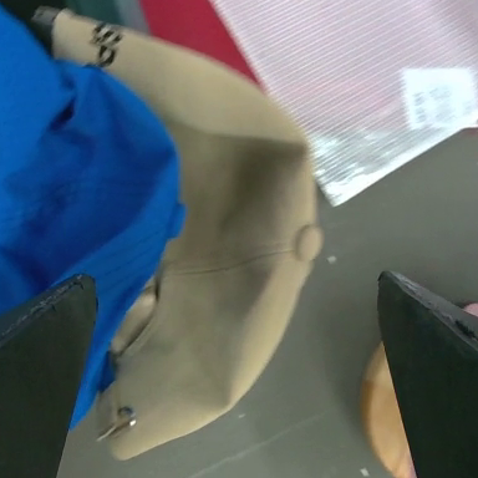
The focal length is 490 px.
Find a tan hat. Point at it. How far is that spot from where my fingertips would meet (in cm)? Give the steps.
Where the fingertips would meet: at (234, 285), depth ~ 14.9 cm
Tan hat: at (202, 334), depth ~ 23.7 cm
Forward = object depth - fingertip depth = 23.7 - 14.9 = 8.8 cm
Right of the fingertips ~ -1.5 cm
Down from the fingertips ~ 3.5 cm
Distance = sqrt(forward**2 + right**2 + down**2) = sqrt(8.8**2 + (-1.5)**2 + 3.5**2) = 9.6 cm
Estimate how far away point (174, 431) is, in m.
0.241
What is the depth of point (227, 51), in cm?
39.0
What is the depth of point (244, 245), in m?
0.229
